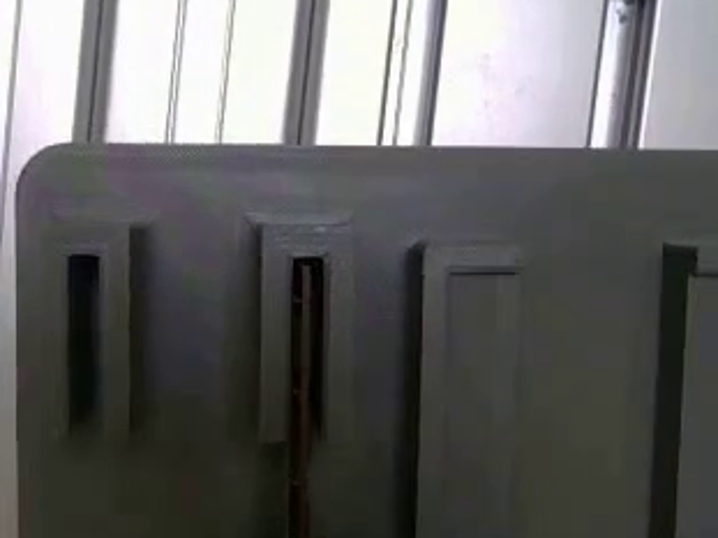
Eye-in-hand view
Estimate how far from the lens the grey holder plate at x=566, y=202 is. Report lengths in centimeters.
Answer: Maybe 17.2 cm.
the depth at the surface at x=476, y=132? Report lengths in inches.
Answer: I'd say 7.0 in.
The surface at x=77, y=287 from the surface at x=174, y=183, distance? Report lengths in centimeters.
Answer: 2.5 cm or so.
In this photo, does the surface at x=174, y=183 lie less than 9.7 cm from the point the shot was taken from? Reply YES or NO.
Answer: NO.
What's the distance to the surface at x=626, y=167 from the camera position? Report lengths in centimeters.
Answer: 17.4 cm.
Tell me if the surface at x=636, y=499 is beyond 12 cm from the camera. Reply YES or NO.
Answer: YES.
